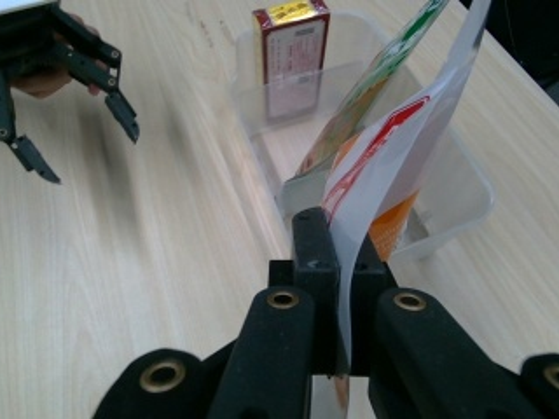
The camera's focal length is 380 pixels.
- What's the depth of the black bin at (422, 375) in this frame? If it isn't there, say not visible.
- not visible
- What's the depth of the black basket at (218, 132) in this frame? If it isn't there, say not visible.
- not visible
